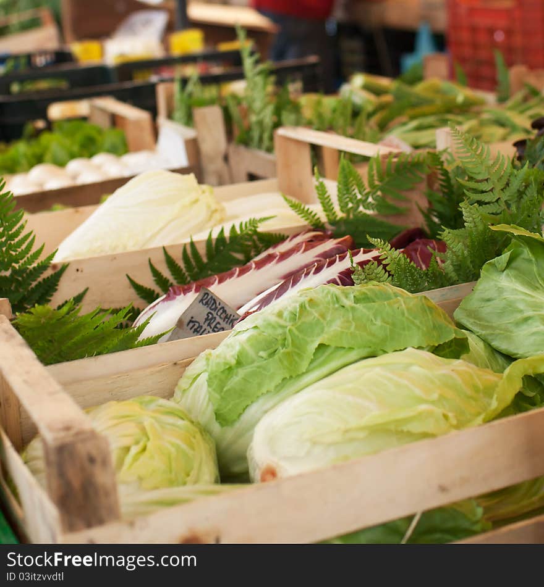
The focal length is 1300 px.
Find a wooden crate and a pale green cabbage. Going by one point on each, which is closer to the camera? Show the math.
Wooden crate: pixel (135, 263), depth: about 167.3 cm
Pale green cabbage: pixel (302, 355), depth: about 130.6 cm
Compare the depths: 130.6 < 167.3
Closer: pale green cabbage
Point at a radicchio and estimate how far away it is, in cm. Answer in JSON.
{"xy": [243, 279], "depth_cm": 157.7}
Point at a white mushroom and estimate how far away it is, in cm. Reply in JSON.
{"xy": [45, 173], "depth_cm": 231.4}
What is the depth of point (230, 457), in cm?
134.7
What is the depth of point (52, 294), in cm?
163.0
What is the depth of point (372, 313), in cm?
131.9
